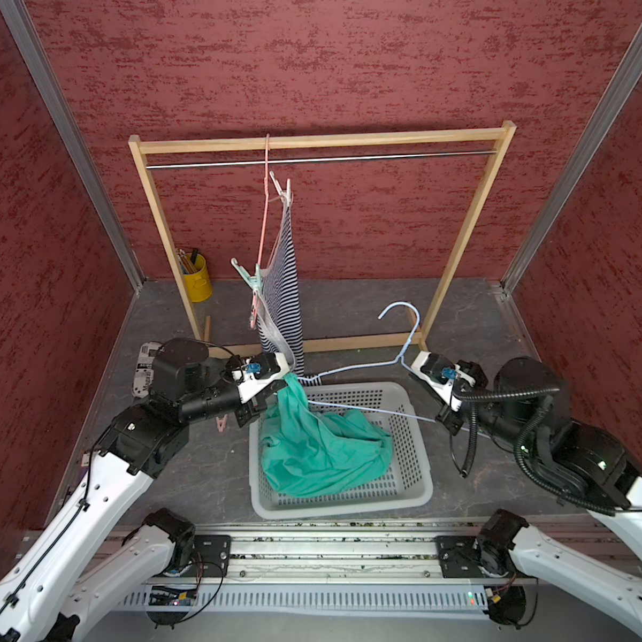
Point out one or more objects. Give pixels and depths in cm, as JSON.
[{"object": "yellow pencil cup", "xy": [199, 289], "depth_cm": 112.3}, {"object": "pink wire hanger", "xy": [253, 320], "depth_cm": 59.2}, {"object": "mint clothespin lower striped", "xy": [255, 282], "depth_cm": 60.7}]
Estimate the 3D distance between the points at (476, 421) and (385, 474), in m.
0.386
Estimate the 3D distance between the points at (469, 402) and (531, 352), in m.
0.750
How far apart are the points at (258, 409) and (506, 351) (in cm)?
80.7
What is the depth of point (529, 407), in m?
0.441
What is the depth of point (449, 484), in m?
0.848
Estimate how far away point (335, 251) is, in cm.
117.0
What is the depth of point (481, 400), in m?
0.527
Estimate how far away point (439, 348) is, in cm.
107.6
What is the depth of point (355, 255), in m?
1.181
